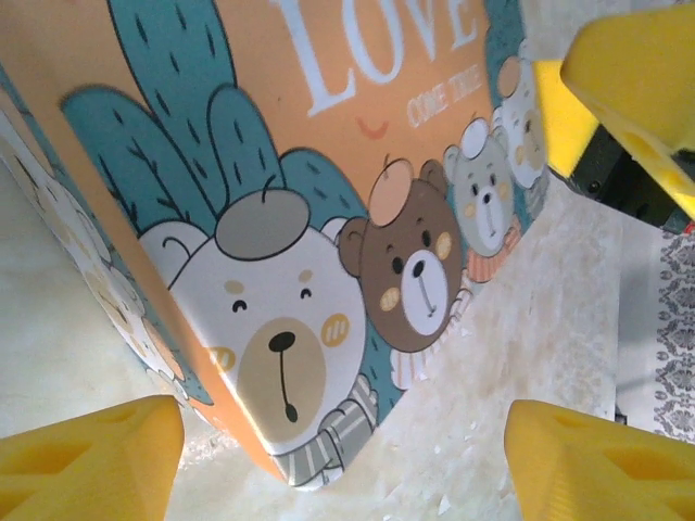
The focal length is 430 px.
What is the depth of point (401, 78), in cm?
11.4
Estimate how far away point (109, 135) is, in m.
0.07
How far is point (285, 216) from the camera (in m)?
0.09
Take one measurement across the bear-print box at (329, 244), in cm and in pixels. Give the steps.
True size ≈ 15.2 cm
Endpoints: (63, 244), (515, 244)
Apparent size = 515 - 63 = 452 px
